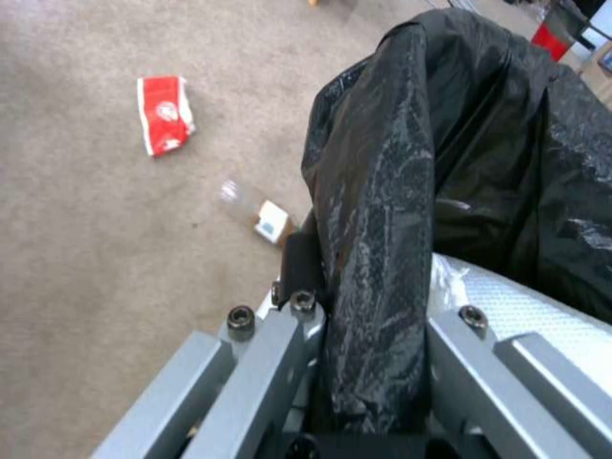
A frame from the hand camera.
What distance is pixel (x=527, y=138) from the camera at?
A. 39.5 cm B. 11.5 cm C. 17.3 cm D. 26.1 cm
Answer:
C.
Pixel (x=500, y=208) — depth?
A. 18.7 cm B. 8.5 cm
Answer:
A.
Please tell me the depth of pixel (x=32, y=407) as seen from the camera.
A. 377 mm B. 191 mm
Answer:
A.
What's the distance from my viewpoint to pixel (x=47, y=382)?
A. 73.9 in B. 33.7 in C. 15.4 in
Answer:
C.
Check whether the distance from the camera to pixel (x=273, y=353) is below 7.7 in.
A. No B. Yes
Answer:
B.
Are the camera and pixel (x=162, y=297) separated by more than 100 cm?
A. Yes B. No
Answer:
B.
